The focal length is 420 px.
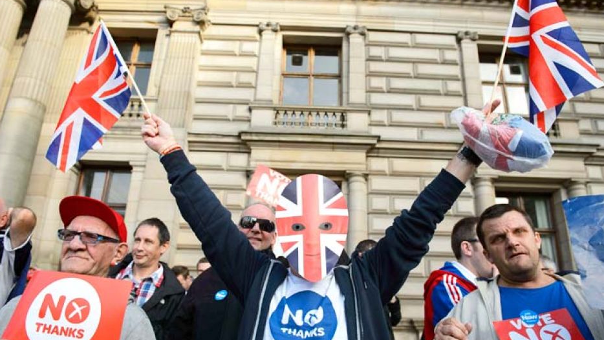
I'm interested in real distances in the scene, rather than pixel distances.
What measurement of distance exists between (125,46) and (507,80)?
10838mm

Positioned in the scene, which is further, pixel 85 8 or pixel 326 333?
pixel 85 8

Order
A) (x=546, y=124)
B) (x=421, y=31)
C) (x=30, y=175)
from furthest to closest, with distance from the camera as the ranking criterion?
(x=421, y=31) → (x=30, y=175) → (x=546, y=124)

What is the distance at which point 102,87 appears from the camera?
395 centimetres

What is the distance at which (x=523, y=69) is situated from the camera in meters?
11.9

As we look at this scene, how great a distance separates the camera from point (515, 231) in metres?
2.40

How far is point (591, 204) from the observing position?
215 centimetres

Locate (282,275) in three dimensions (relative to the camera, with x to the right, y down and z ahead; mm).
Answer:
(-99, 547, 2150)

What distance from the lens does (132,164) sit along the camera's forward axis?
32.6 feet

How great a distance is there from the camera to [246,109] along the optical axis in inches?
422

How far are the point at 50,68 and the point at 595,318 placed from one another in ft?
37.4

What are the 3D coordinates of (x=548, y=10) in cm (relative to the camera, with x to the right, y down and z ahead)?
(231, -150, 389)

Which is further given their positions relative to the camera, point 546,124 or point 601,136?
point 601,136

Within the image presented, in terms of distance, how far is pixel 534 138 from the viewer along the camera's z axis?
1.93m

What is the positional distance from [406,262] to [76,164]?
32.7 feet

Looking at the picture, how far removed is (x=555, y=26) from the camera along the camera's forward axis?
3781 millimetres

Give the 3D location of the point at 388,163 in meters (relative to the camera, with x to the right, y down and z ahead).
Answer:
(2.13, -0.16, 10.25)

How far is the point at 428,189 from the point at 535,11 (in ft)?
9.47

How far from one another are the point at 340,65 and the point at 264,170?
526 centimetres

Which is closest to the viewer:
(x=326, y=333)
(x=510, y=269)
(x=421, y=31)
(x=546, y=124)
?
(x=326, y=333)

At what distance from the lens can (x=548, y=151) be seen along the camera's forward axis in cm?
193

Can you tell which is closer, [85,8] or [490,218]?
[490,218]

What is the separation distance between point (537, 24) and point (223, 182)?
7535 mm
